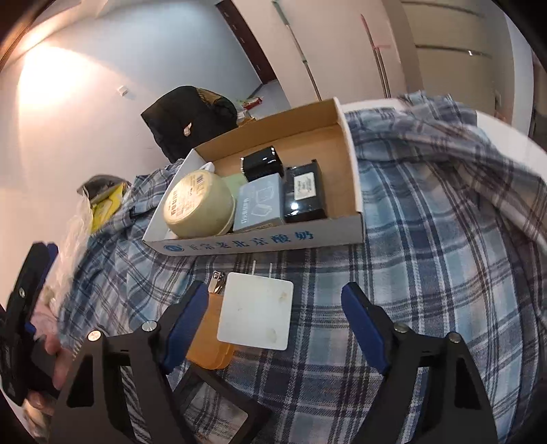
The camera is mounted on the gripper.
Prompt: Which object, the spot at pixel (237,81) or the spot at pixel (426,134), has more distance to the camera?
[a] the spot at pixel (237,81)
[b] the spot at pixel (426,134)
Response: [a] the spot at pixel (237,81)

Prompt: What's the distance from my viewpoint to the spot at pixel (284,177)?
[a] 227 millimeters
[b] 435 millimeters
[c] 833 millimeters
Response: [a] 227 millimeters

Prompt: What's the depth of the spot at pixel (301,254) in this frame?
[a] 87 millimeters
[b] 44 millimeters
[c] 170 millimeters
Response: [c] 170 millimeters

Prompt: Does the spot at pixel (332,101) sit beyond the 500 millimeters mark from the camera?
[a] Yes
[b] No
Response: [b] No

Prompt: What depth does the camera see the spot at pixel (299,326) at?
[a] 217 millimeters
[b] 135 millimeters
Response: [b] 135 millimeters

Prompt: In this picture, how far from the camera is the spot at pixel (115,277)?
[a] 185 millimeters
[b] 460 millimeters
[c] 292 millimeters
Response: [c] 292 millimeters

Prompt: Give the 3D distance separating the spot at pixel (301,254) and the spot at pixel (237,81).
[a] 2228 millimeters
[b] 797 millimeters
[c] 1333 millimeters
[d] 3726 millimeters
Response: [d] 3726 millimeters

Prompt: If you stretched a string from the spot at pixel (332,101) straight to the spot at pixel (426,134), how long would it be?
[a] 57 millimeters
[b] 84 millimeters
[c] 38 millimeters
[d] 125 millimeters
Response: [d] 125 millimeters

